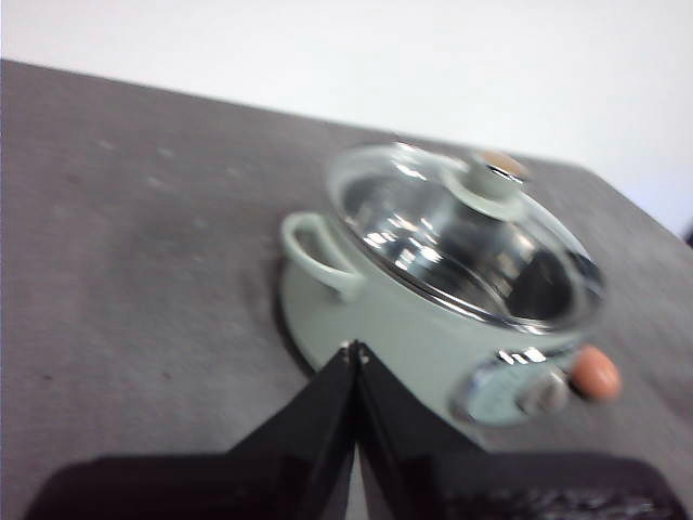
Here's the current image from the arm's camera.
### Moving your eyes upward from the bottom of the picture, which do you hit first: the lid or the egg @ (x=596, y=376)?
The egg.

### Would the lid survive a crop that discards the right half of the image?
No.

